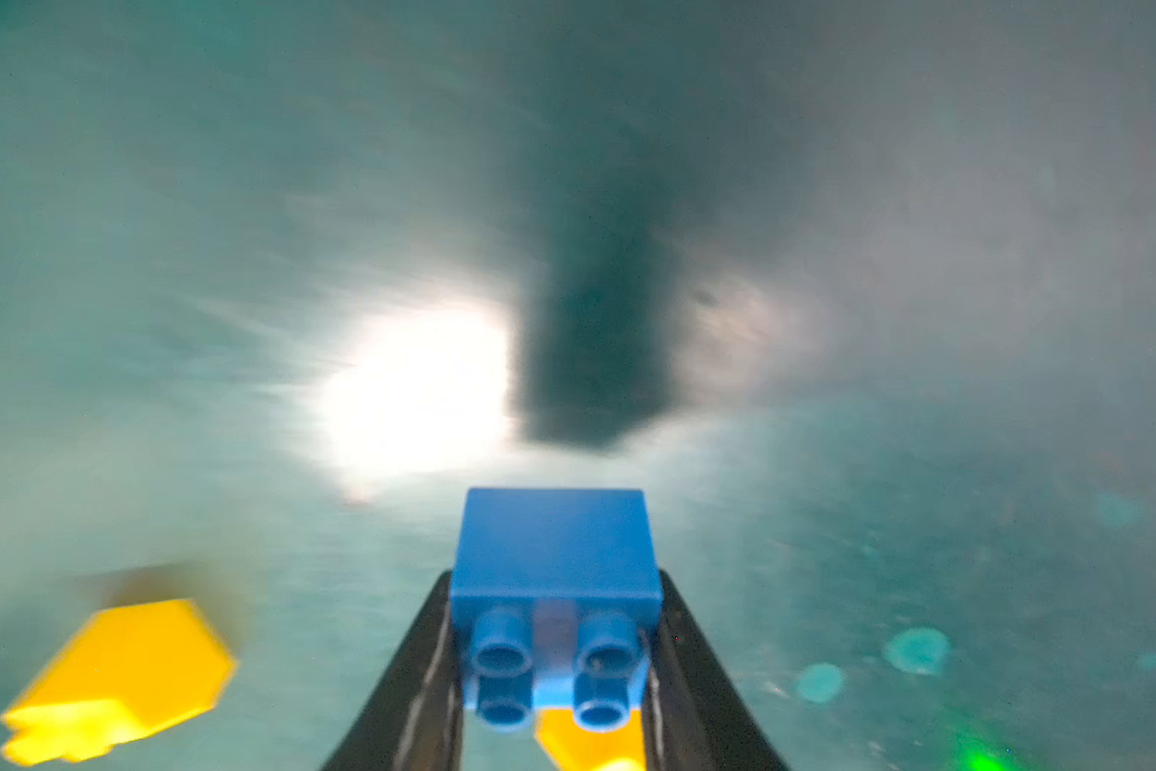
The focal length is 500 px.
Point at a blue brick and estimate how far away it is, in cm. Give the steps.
Pixel: (556, 566)
Edges: (451, 608), (660, 608)
Apparent span = 660 − 451 = 209 px
Physical span ≈ 3.0 cm
Depth = focal length × physical span / apparent span = 500 × 3.0 / 209 = 7.2 cm
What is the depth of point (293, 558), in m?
0.148
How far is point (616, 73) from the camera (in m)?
0.090
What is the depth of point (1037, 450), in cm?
11.3
